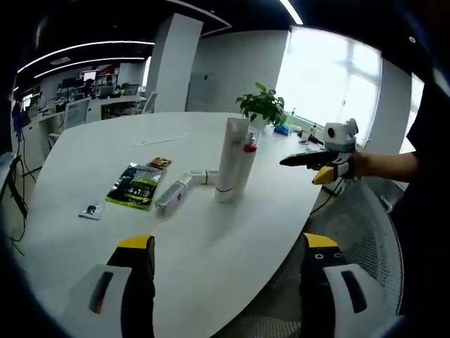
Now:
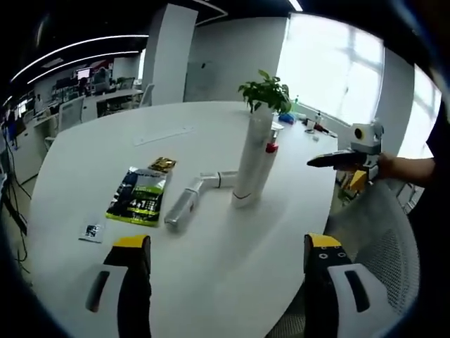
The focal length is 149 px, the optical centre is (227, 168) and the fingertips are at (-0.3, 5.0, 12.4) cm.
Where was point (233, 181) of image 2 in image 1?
[217, 177]
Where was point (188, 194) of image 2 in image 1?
[177, 186]
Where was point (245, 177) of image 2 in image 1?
[225, 173]
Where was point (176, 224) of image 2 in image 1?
[164, 208]
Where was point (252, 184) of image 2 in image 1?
[233, 180]
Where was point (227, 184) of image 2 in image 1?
[213, 182]
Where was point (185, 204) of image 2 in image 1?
[174, 193]
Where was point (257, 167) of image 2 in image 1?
[237, 165]
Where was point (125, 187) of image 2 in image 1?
[125, 178]
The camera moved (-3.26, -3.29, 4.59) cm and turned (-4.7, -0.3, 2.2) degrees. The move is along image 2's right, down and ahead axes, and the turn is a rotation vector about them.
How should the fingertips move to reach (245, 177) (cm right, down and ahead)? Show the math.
Match in image 1: (225, 173)
Lens distortion: small
With the camera's turn undone = (225, 173) rotated by (4.7, 0.3, -2.2) degrees = (226, 161)
Shift in x = 226 - 245 = -19 px
Pixels from centre = 226 - 227 = -1 px
Depth = (focal length * move right - pixels from centre * move ahead) / shift = (149 * (-3.26) - (-1) * 4.59) / (-19) = (-485.74 - (-4.59)) / (-19) = -481.15 / (-19) = 25.3 cm
Right of the camera ≈ 2.9 cm
Down from the camera ≈ 1.5 cm
From the fingertips = (right, down, depth) - fingertips = (2.9, 1.5, 25.3) - (-0.3, 5.0, 12.4) = (3.2, -3.5, 12.9) cm
Between the fingers? no
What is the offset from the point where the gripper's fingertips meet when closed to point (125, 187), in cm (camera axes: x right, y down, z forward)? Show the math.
Match in image 1: (125, 178)
Lens distortion: too large to triangulate
Estimated depth ≈ 27.2 cm
Right of the camera ≈ -22.7 cm
Down from the camera ≈ 4.2 cm
From the fingertips = (right, down, depth) - fingertips = (-22.7, 4.2, 27.2) - (-0.3, 5.0, 12.4) = (-22.4, -0.8, 14.8) cm
Between the fingers? no
